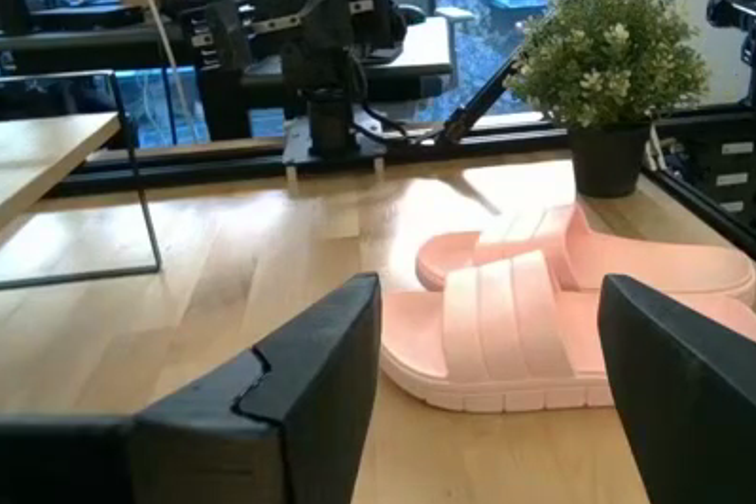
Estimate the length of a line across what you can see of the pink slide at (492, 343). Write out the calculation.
Physical span ≈ 9.6 cm
Edge pixels: (487, 264), (498, 411)
Span in the image = √((498 - 487)² + (411 - 264)²) = 147 px
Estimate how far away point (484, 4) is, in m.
3.200
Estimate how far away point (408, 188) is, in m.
0.730
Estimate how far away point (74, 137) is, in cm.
43.3
